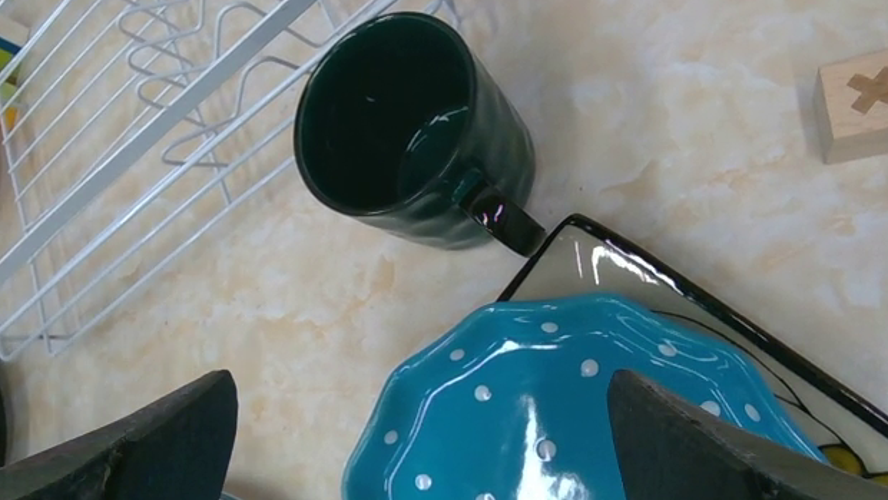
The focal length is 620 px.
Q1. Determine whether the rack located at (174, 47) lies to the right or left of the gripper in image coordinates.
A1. left

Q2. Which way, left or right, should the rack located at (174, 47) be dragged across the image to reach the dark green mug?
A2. right

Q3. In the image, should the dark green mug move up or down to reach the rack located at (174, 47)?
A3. up

